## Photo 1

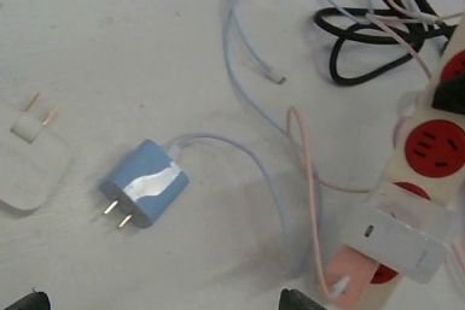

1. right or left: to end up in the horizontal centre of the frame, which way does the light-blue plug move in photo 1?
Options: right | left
right
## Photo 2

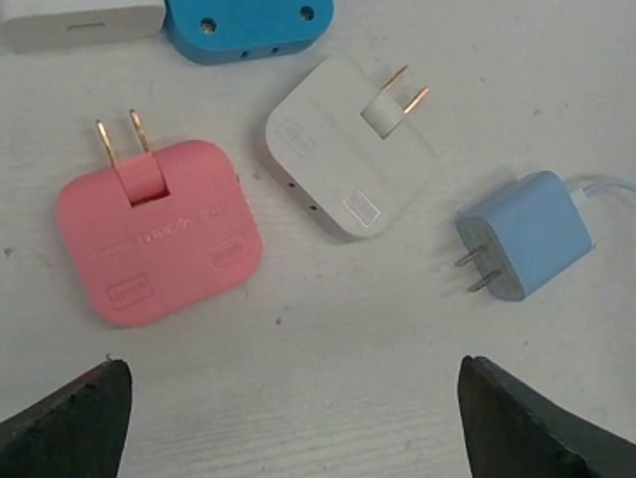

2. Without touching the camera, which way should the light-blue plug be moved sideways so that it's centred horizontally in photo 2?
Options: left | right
left
